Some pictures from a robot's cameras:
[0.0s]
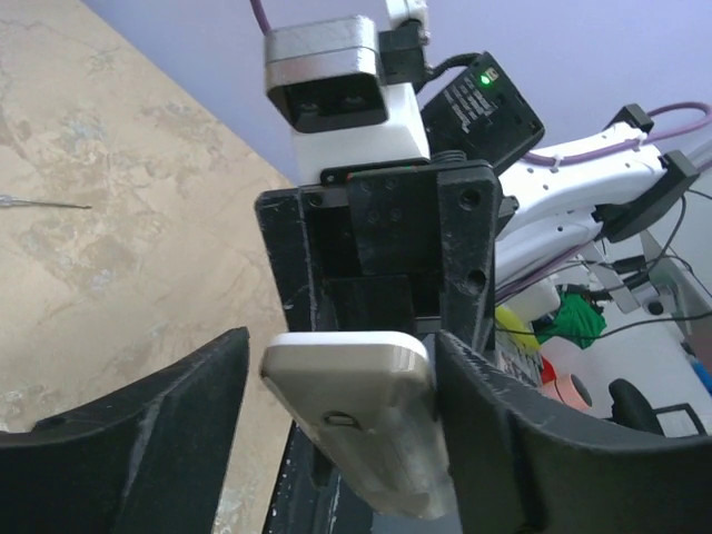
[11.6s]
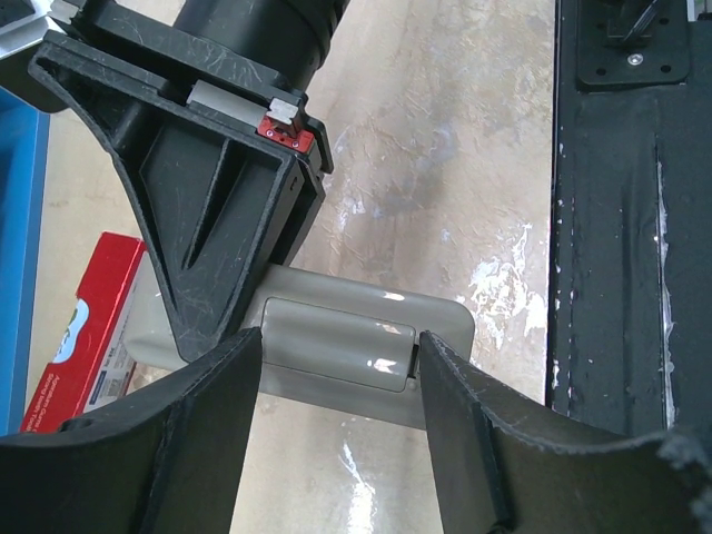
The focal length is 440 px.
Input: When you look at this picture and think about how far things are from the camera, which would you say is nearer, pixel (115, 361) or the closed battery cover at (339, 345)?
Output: The closed battery cover at (339, 345)
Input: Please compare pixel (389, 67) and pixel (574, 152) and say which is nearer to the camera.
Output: Pixel (574, 152)
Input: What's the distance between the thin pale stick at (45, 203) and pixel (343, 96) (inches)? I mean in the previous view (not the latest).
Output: About 14.0 inches
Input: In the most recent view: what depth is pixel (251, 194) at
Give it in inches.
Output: About 6.0 inches
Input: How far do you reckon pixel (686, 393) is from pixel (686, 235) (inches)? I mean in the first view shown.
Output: About 77.4 inches
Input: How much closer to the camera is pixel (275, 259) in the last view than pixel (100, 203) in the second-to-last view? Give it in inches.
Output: 9.7 inches
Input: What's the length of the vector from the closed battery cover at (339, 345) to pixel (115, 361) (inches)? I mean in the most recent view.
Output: About 9.5 inches
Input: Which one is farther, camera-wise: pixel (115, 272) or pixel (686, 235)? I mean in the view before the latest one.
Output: Pixel (686, 235)
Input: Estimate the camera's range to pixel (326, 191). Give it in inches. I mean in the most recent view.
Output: About 13.6 inches
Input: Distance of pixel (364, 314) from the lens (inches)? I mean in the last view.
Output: About 6.0 inches
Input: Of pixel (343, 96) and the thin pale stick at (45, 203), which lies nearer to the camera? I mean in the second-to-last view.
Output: Pixel (343, 96)
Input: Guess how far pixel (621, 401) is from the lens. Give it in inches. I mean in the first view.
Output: About 73.1 inches
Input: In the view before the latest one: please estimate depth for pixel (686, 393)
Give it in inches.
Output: About 85.6 inches
